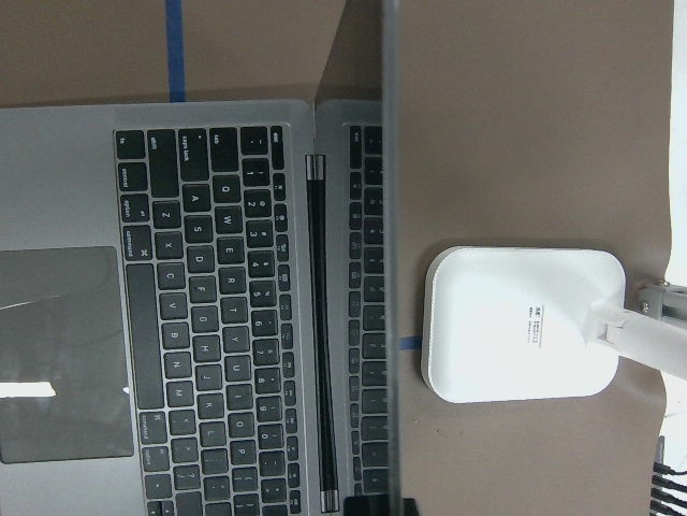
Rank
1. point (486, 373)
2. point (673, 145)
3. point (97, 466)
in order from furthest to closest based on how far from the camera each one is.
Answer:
1. point (673, 145)
2. point (486, 373)
3. point (97, 466)

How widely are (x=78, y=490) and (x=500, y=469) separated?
31.6 centimetres

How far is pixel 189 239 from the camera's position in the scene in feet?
1.075

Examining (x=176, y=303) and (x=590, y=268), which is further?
(x=590, y=268)

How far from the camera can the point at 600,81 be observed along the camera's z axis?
0.398 metres

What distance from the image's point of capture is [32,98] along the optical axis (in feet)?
1.007

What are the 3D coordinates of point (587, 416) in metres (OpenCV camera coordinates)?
(0.208, 0.133, 0.424)

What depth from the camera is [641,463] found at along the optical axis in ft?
1.454

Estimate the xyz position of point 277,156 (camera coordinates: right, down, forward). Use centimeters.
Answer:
(-4.5, -7.0, 33.7)

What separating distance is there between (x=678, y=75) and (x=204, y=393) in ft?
1.488

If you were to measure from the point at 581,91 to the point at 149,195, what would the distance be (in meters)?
0.335

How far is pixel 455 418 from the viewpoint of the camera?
1.301 feet

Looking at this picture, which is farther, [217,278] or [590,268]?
[590,268]

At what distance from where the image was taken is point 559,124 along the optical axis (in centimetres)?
39.3

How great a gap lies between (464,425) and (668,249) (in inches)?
9.17

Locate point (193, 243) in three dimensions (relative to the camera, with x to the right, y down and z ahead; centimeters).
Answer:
(-9.9, -1.1, 33.0)

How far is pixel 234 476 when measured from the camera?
35.0cm

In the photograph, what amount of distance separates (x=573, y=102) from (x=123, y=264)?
35.6 cm

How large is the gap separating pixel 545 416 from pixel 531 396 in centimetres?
3.3

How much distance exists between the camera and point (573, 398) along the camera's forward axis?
0.419 m

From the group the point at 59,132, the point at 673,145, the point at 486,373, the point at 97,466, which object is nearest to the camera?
the point at 59,132

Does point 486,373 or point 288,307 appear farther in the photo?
point 486,373

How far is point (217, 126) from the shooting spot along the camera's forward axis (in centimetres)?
32.8
